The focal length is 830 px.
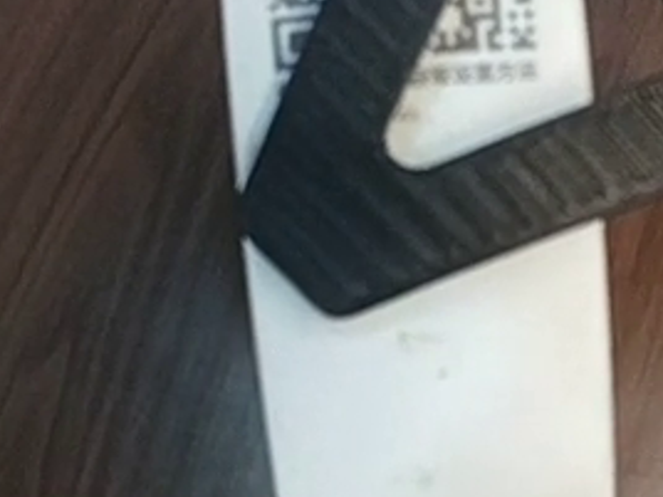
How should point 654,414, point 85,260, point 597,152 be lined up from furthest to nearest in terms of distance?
point 85,260 → point 654,414 → point 597,152

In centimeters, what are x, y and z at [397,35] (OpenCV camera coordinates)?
(0.5, -1.9, 7.1)

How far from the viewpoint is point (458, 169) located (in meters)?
0.070

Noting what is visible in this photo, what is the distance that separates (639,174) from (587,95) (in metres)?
0.011

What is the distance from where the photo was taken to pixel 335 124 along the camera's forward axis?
73mm

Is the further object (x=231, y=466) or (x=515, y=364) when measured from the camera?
(x=231, y=466)

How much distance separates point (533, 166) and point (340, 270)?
0.019 m

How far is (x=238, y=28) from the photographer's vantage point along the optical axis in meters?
0.079

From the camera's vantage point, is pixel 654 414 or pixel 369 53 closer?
pixel 369 53

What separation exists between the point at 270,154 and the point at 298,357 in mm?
20

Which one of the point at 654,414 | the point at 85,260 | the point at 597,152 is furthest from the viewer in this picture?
the point at 85,260

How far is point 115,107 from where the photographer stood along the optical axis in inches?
9.28

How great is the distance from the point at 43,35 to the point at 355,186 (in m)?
0.210

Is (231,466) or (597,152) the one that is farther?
(231,466)

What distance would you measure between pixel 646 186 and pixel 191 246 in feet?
0.531

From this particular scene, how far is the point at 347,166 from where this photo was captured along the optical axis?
7.3 centimetres

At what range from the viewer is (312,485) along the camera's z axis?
0.081m

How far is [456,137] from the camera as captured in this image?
0.249ft

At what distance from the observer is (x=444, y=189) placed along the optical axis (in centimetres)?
7.1

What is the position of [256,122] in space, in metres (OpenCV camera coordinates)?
(-0.007, -0.012, 0.079)

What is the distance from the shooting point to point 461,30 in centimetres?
7.5

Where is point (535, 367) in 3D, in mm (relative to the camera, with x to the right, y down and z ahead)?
(20, 11, 78)

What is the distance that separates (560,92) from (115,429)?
160 mm
